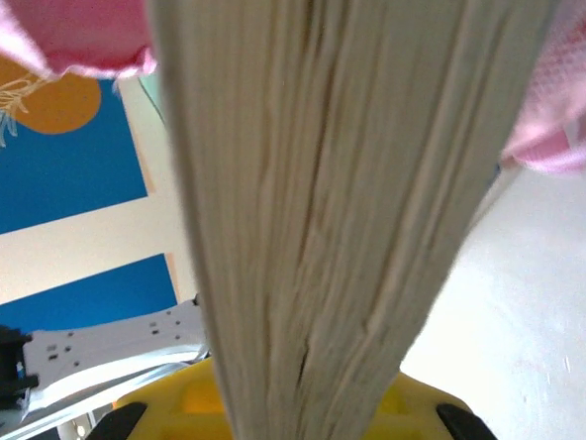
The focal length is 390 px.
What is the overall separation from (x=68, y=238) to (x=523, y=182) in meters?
0.718

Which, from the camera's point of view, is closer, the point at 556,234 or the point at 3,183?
the point at 556,234

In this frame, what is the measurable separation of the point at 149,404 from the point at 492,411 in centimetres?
31.3

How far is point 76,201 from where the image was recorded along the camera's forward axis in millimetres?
684

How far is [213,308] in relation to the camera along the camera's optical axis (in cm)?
5.7

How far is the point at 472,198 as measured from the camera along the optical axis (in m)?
0.055

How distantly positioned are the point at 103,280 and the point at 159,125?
1.051ft

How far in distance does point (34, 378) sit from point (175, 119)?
16.43 inches

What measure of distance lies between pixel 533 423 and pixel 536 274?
0.370 ft

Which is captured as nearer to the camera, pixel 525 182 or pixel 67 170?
pixel 525 182

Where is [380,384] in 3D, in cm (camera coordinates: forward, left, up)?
(6.2, -1.4, -2.6)

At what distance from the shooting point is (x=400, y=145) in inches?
2.05

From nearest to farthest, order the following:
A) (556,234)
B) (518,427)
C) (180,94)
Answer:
(180,94)
(556,234)
(518,427)

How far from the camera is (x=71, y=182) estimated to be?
67.1 centimetres

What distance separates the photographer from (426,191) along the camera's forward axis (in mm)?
54

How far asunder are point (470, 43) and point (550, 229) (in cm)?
20.8

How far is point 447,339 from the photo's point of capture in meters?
0.316

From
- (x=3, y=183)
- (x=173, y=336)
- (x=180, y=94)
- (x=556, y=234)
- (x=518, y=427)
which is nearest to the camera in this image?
(x=180, y=94)

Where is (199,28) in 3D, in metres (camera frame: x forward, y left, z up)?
(0.048, 0.012, 0.024)

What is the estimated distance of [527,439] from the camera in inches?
10.79

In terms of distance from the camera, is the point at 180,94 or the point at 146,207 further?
the point at 146,207

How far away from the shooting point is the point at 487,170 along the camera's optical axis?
5.4cm

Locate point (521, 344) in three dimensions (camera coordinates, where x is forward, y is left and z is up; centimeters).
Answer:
(25.5, -14.9, -8.1)
